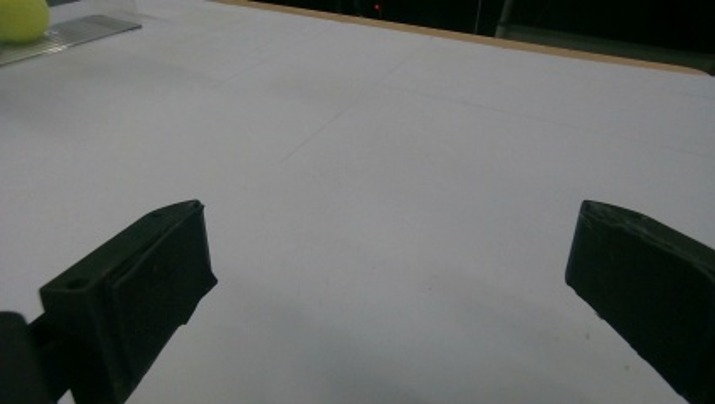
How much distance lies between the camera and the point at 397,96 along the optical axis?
29.3cm

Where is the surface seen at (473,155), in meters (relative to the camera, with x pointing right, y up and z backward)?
(0.073, 0.029, -0.231)

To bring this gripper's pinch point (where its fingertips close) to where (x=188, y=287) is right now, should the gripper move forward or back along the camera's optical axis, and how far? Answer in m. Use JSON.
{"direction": "back", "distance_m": 0.034}

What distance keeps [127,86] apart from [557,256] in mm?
341

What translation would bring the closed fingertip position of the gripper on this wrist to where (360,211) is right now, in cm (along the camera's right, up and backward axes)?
(-0.7, 0.2, -7.9)

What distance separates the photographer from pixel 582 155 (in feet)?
0.765

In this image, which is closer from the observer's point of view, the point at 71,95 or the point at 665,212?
the point at 665,212

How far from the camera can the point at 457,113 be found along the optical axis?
27.3 cm

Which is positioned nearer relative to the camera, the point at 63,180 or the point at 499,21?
the point at 63,180

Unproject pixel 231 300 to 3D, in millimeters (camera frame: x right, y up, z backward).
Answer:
(-51, -40, -150)

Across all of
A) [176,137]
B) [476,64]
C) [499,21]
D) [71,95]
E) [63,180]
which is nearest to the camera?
[63,180]

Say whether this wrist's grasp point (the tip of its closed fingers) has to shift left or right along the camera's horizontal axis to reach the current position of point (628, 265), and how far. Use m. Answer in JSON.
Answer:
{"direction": "right", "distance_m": 0.046}

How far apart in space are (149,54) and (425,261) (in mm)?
356

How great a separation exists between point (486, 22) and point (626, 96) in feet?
4.406

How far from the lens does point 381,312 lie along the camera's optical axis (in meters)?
0.146

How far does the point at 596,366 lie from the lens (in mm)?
130

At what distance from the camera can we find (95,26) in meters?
0.411

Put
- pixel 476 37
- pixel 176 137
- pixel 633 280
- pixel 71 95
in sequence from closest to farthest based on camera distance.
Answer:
pixel 633 280 < pixel 176 137 < pixel 71 95 < pixel 476 37

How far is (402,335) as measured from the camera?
139 mm

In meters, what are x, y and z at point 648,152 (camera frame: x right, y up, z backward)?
(0.189, 0.032, -0.236)

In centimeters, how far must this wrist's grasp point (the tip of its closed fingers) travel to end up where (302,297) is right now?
6.0

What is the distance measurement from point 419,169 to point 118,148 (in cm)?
19.2

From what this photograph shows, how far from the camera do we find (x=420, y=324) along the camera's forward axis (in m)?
0.142

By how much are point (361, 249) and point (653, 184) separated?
17.7 centimetres

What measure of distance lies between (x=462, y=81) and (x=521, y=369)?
0.825 feet

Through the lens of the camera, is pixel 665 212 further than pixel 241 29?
No

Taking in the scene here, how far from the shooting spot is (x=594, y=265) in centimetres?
8.1
